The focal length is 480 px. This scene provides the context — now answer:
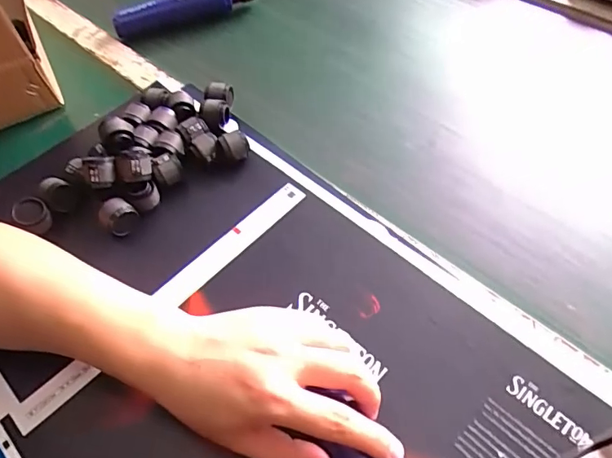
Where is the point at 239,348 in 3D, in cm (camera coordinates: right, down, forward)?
(-4.1, 7.4, 29.6)

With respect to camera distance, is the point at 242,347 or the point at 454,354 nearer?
the point at 242,347

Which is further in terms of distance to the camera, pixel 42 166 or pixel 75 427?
pixel 42 166

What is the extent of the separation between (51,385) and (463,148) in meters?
0.43

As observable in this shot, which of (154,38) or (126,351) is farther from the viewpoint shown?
(154,38)

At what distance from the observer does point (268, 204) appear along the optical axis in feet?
1.47

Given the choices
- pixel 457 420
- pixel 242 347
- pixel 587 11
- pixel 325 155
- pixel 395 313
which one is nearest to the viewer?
pixel 242 347

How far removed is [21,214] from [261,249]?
0.22 metres

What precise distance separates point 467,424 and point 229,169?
1.000 feet

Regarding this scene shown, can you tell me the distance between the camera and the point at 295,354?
0.30 metres

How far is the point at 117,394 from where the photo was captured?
1.173 ft

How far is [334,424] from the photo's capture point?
274 millimetres

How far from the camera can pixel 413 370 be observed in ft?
1.17

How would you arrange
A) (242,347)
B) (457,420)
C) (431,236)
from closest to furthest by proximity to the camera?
(242,347), (457,420), (431,236)

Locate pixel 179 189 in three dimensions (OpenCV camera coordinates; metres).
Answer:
(-0.122, -0.038, 0.465)

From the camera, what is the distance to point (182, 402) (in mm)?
297

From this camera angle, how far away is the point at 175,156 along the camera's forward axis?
0.46 meters

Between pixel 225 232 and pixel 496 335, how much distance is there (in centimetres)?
24.1

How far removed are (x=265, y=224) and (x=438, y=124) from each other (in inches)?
8.90

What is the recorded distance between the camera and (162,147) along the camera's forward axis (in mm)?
465

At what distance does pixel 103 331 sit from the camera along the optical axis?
0.32 m

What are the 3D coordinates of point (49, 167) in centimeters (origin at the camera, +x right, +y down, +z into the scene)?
(-24.3, -5.8, 45.3)

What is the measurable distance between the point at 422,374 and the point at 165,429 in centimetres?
19.0
